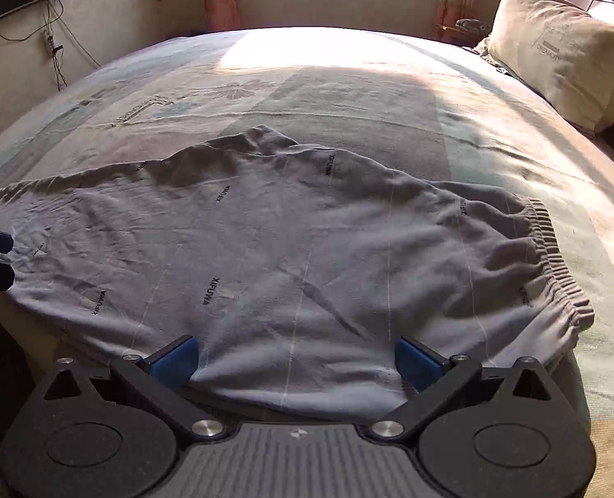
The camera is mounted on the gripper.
(1) For this photo, is point column 317, row 283 or point column 200, row 207 closer to the camera? Tell me briefly.
Solution: point column 317, row 283
(2) How much farther off is point column 227, row 39 than point column 65, row 316? [mm] Tell me briefly.
Solution: Roughly 811 millimetres farther from the camera.
(3) Measure point column 227, row 348 to point column 448, row 329, straight line. [mm] Tell me briefly.
Solution: Around 115 millimetres, point to point.
(4) What's the depth to point column 448, row 329? [mm] Tell me briefly.
Solution: Roughly 145 millimetres from the viewpoint.
(5) Compute the depth of point column 484, row 381 in camera coordinates. [mm] Tell me briefly.
Solution: 74 millimetres, roughly.
(6) What's the camera depth reading for point column 227, row 348? [mm] Tell me briefly.
Solution: That's 145 millimetres.
(7) Measure point column 484, row 381 to point column 65, row 316, straight line. [mm] Tell me briefly.
Solution: That's roughly 230 millimetres.
